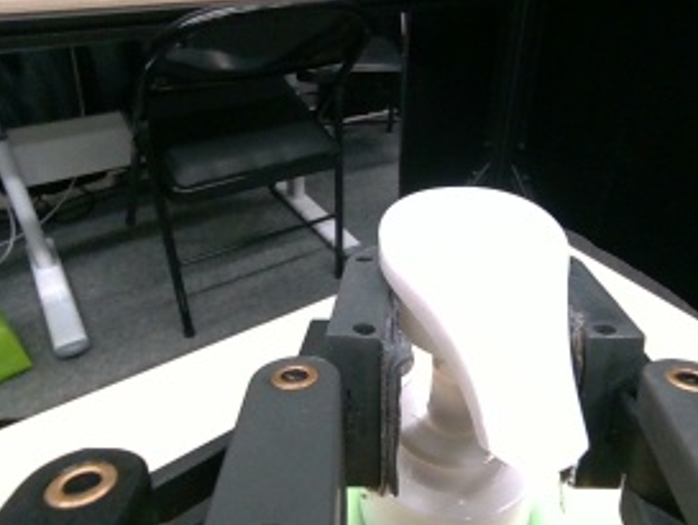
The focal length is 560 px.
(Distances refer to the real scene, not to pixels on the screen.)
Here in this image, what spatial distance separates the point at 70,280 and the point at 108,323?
0.234 metres

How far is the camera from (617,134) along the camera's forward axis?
1.197 metres

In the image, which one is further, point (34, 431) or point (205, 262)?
point (205, 262)

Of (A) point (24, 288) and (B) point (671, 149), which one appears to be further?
(A) point (24, 288)

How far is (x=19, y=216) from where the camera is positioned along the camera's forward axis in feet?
4.732

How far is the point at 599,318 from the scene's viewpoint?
0.084m

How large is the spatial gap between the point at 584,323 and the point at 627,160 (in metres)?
1.283

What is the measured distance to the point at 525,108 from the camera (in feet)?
4.380

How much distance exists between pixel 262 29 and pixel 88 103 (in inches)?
34.44

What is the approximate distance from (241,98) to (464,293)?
4.358 feet

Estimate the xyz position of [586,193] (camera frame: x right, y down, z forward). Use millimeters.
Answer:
(591, -172, 1321)

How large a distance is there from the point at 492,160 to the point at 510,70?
0.232 metres

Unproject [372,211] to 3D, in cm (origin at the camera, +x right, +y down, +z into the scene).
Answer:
(8.0, -16.8, 183.7)

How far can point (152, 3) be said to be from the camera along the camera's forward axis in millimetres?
929

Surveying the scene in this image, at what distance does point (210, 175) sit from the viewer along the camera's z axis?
1152 mm

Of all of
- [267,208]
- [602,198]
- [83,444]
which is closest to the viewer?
[83,444]

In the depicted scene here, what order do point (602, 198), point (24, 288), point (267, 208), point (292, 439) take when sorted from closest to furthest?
point (292, 439)
point (602, 198)
point (24, 288)
point (267, 208)

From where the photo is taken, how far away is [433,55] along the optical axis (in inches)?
48.65

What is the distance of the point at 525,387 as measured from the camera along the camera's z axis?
2.96 inches

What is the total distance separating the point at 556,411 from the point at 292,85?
1.403 m

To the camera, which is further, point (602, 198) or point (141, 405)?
point (602, 198)

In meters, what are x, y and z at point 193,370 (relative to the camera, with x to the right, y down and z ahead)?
(-0.113, 0.079, 0.422)

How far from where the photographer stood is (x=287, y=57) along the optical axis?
110.1 centimetres
